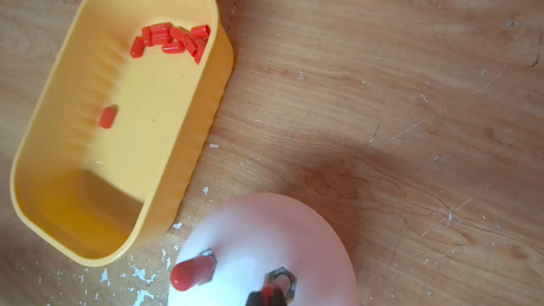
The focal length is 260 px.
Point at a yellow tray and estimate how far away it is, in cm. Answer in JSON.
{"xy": [99, 183], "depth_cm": 30.2}
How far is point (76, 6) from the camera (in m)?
0.37
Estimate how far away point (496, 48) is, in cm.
21.5
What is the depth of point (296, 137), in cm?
24.9
